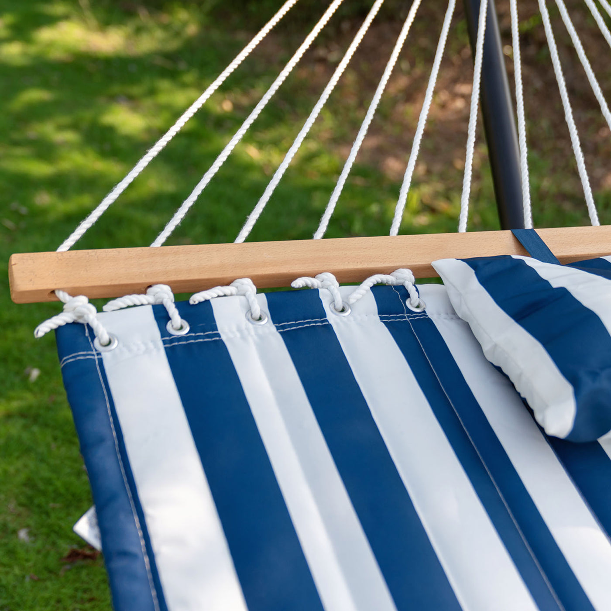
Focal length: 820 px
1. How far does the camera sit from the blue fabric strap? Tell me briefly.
Looking through the camera, the blue fabric strap is about 44.2 inches away.
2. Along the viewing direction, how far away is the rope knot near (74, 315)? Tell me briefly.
From where the picture was taken, the rope knot near (74, 315) is about 35.2 inches away.
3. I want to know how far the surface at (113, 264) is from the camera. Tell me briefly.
In camera coordinates, the surface at (113, 264) has a depth of 37.0 inches.
